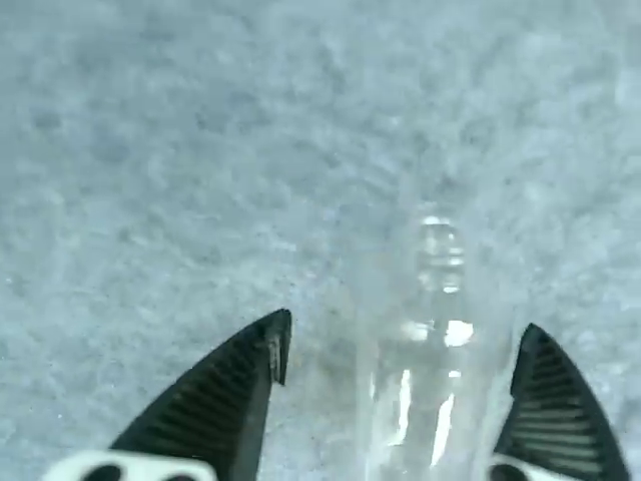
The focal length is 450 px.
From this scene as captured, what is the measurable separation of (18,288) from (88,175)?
0.190 ft

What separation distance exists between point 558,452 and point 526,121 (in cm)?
7.5

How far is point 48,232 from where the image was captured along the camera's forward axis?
144 millimetres

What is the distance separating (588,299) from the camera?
0.137 metres

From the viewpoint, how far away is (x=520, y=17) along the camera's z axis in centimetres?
10.1

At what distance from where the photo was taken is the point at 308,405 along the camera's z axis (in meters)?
0.172

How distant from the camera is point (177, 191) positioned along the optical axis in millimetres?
132

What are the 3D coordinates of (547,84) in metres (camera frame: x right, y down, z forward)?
(0.051, -0.037, 0.107)

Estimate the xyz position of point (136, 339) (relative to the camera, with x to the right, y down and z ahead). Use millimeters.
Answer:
(-71, 35, 164)

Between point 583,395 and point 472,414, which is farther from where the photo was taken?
point 472,414

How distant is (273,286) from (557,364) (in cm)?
8.3

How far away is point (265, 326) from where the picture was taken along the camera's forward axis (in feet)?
0.378

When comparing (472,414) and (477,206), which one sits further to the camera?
(472,414)

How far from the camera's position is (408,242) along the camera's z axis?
0.434 feet

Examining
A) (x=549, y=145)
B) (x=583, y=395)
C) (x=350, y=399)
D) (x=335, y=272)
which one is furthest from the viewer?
(x=350, y=399)

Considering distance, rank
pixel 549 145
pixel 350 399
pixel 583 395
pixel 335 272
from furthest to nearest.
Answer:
pixel 350 399
pixel 335 272
pixel 549 145
pixel 583 395

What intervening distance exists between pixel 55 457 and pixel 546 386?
21.7 cm

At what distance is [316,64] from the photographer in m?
0.110

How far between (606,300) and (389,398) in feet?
0.254

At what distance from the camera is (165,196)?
13.3 cm

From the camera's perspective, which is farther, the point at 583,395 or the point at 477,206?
the point at 477,206

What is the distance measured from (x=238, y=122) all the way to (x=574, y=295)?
11.0 cm

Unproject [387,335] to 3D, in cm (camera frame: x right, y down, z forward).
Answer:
(1.8, 3.1, 14.9)
